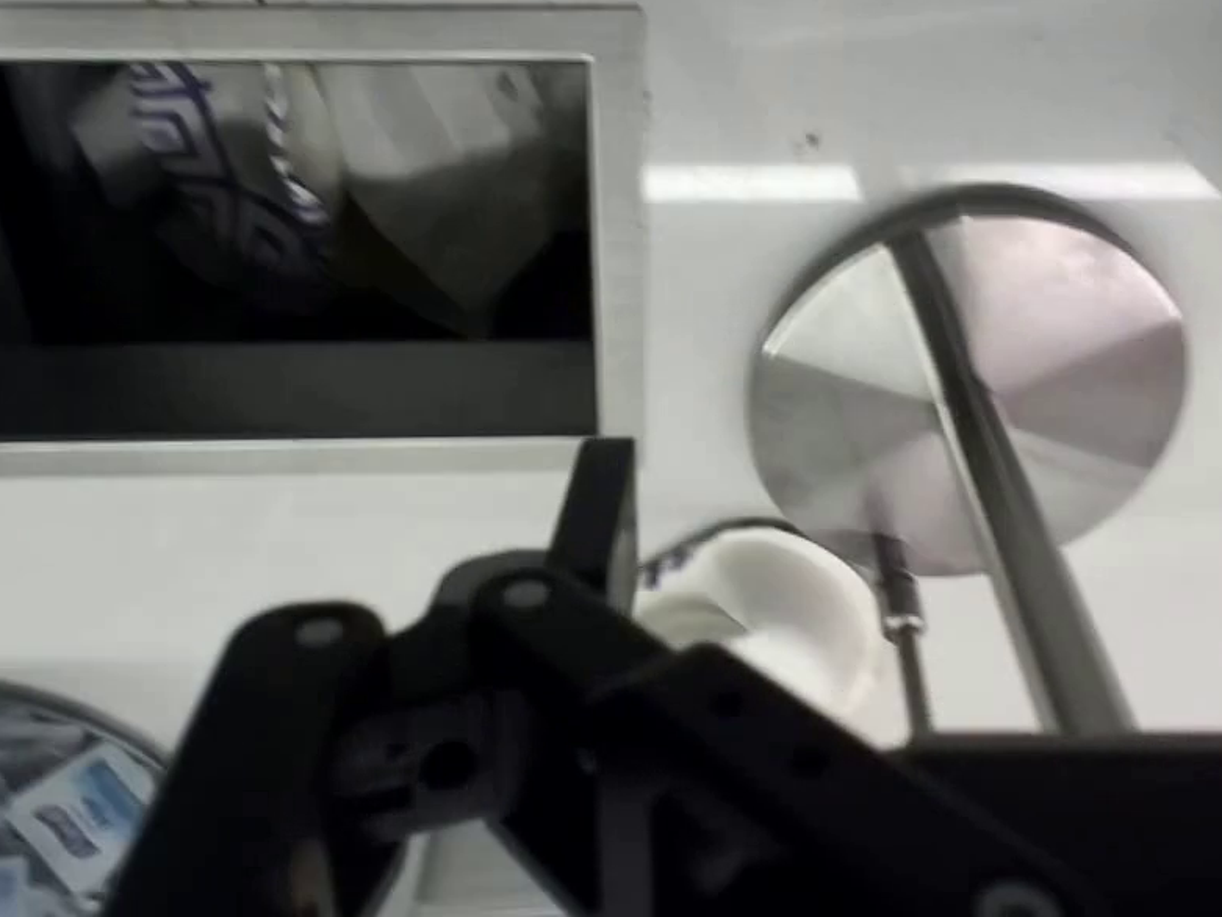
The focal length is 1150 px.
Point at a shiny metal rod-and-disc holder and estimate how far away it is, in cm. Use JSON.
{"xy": [964, 406], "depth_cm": 42.9}
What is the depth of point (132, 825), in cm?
50.2
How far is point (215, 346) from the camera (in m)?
0.505
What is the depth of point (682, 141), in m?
0.394
